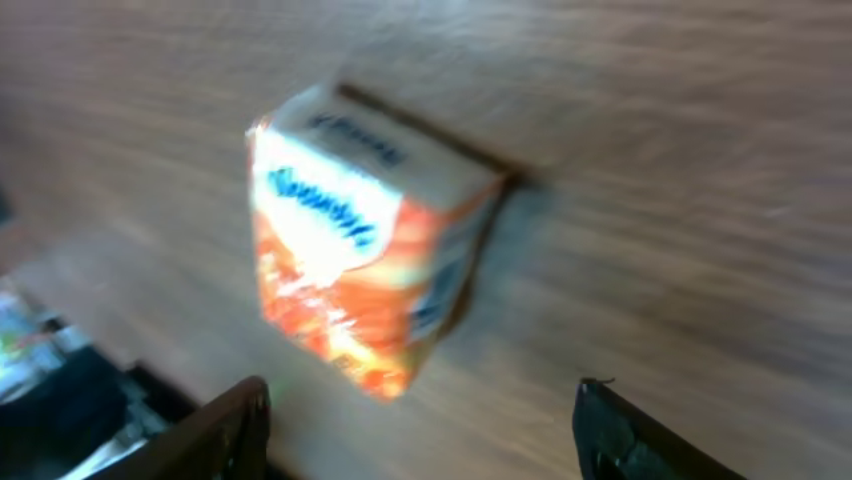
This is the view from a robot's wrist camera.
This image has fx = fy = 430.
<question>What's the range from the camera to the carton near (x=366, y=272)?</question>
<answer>93 mm.</answer>
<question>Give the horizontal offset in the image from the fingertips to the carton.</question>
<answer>Should be 12 mm left.</answer>
